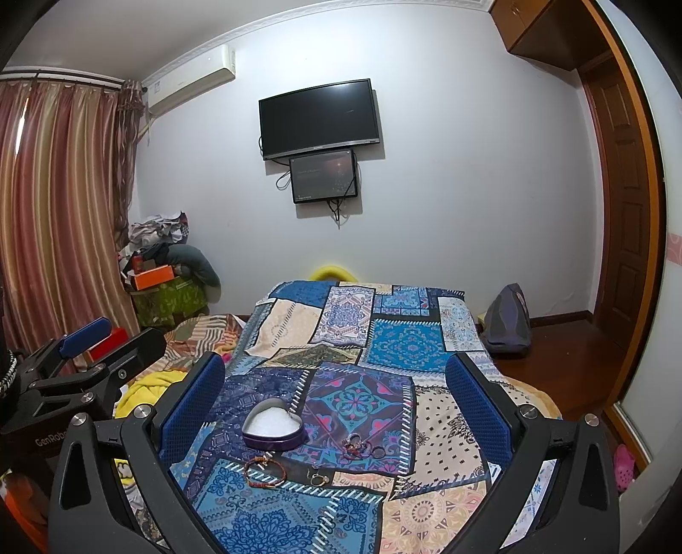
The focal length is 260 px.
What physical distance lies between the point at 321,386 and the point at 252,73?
79.75 inches

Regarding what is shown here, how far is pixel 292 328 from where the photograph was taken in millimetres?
837

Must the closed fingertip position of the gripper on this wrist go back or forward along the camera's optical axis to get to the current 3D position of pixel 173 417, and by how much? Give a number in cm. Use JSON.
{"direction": "back", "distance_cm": 6.3}

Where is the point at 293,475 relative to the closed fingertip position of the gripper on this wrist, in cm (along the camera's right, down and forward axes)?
(-5.8, 24.1, 17.1)

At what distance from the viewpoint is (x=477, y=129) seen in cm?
126.7

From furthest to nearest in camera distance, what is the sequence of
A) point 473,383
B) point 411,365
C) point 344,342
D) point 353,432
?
point 344,342 > point 411,365 > point 353,432 > point 473,383

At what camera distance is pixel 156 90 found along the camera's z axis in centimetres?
141.3

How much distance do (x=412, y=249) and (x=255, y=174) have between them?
114.4 centimetres

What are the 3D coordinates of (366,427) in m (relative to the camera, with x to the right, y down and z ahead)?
(0.056, 0.239, 0.385)

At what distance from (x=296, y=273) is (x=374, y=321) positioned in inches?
40.34

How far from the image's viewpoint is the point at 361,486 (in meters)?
0.28

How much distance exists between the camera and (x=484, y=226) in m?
1.44

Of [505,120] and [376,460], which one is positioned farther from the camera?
[505,120]

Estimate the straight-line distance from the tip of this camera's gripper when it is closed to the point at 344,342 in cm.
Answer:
63.9

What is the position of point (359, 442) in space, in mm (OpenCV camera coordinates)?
(43, 256, 363)

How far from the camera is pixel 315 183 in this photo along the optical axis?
150.2 cm

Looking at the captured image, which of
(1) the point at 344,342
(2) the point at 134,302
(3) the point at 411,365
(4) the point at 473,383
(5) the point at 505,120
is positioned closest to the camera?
(4) the point at 473,383

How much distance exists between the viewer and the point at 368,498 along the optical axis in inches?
10.24

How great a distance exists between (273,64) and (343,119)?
2.442 feet

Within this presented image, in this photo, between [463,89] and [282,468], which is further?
[463,89]

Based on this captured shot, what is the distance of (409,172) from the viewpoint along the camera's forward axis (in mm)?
1449

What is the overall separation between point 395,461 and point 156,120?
8.940 ft

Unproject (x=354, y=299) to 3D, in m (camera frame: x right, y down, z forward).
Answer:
(0.080, 0.064, 0.952)

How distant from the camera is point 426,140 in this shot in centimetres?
136.5

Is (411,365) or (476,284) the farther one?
(476,284)

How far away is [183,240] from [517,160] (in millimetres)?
2444

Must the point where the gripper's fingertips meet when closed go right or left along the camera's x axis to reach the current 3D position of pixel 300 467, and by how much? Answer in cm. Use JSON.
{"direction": "left", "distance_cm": 4.9}
